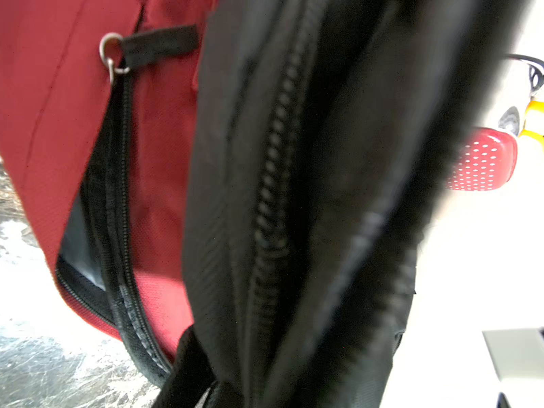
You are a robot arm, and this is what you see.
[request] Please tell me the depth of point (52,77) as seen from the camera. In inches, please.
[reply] 2.9
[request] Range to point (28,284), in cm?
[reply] 14.3
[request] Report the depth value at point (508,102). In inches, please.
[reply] 17.0
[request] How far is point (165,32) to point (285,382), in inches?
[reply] 5.2
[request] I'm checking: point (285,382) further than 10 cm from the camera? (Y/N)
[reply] N
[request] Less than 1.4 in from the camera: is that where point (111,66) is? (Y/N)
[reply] N
